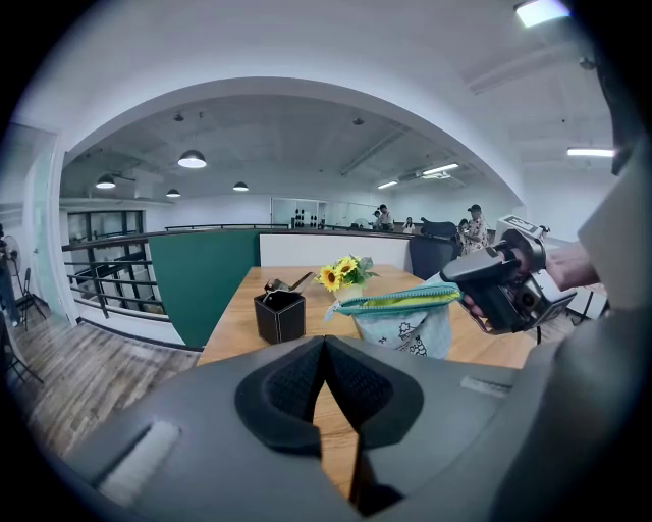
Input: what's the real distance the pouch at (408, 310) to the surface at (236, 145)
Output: Approx. 4.93 metres.
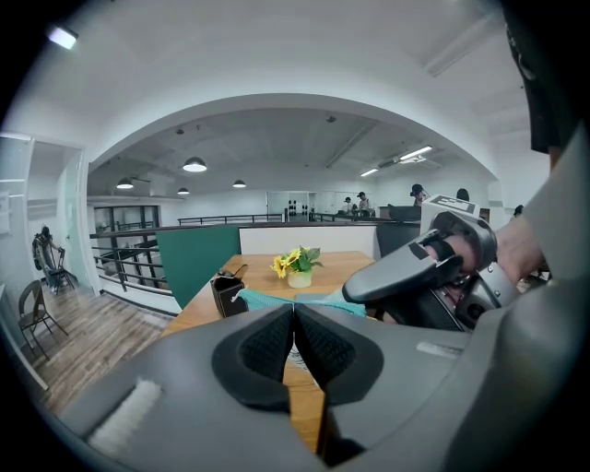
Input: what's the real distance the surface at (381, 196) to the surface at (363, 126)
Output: Approx. 3.13 metres.
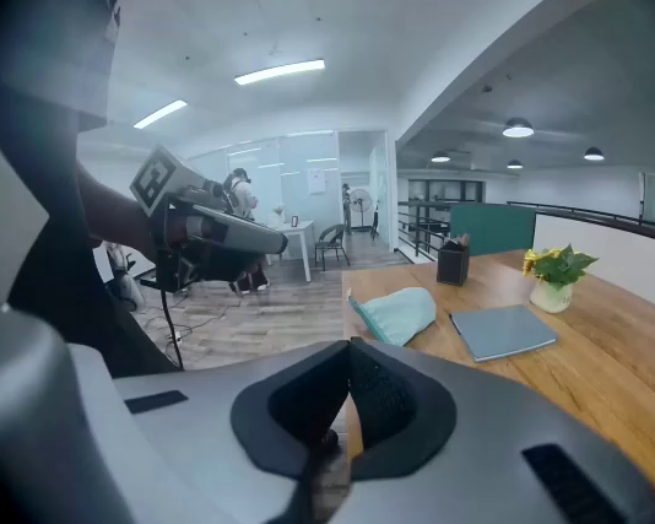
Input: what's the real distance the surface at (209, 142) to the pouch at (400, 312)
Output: Approx. 4.30 metres.
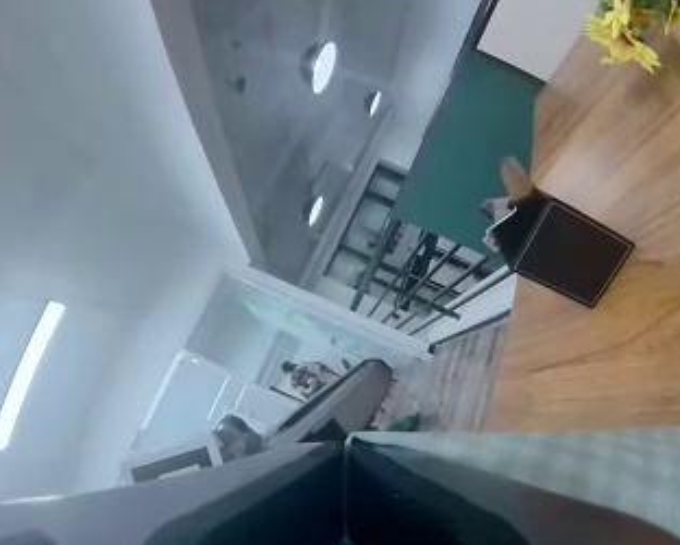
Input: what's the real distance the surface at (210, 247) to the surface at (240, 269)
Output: Approx. 0.40 metres.
